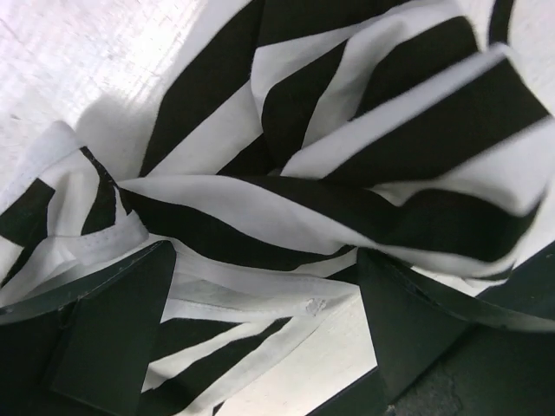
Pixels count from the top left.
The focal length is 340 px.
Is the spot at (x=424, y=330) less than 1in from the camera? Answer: No.
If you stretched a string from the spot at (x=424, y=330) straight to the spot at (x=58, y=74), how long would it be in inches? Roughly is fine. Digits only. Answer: 6
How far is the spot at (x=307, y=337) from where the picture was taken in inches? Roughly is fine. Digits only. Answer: 9
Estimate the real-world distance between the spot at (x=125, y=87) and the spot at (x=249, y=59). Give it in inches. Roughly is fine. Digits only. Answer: 2
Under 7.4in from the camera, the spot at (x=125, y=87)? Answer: Yes.
